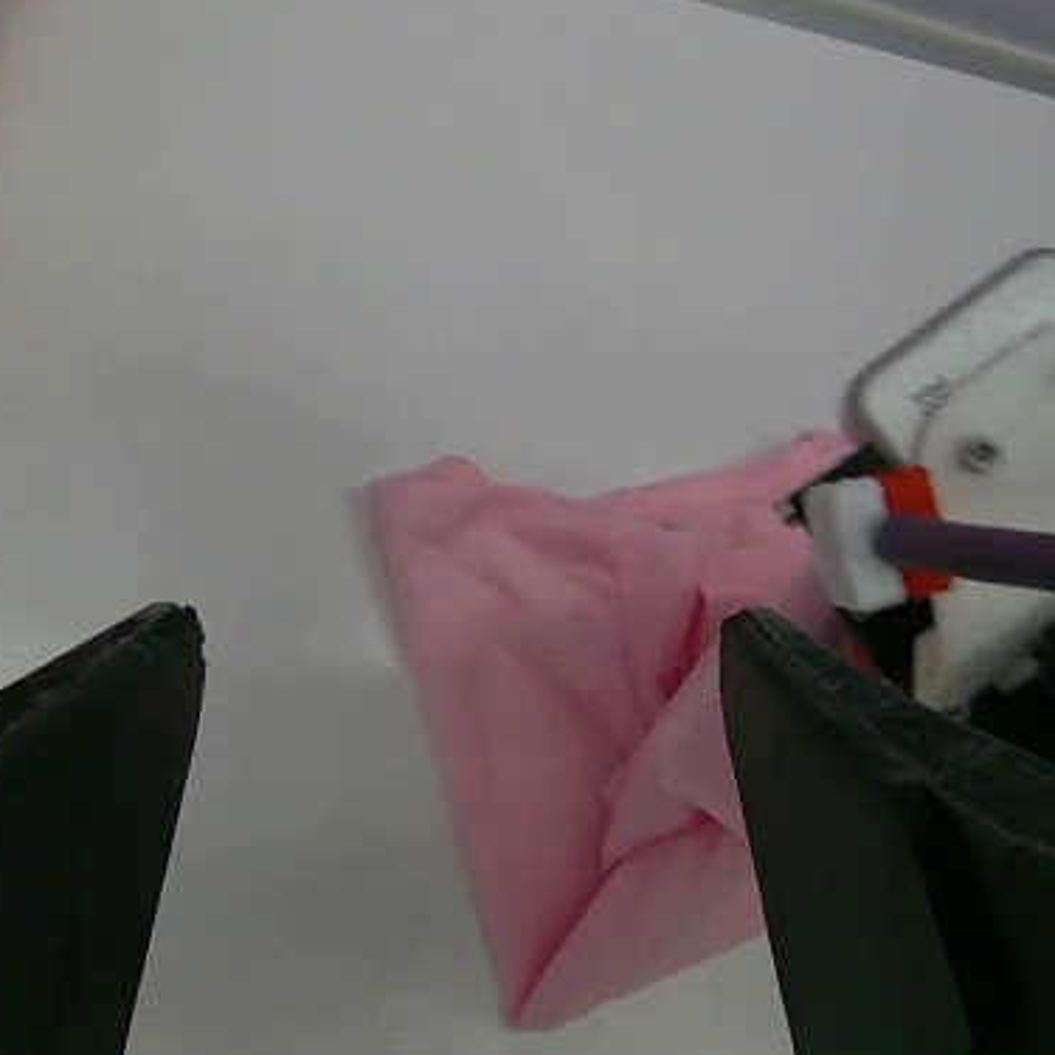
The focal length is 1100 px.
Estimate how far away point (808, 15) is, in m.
0.57
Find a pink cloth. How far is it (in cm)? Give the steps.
Pixel: (558, 620)
Edges: (611, 494), (642, 986)
Apparent size = √((642 - 611)² + (986 - 494)²) = 493 px
Actual size ≈ 18.1 cm
Distance from the camera = focal length × actual size / apparent size = 1100 × 18.1 / 493 = 40.4 cm
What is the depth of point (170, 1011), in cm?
33.4
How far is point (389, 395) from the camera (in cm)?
41.6
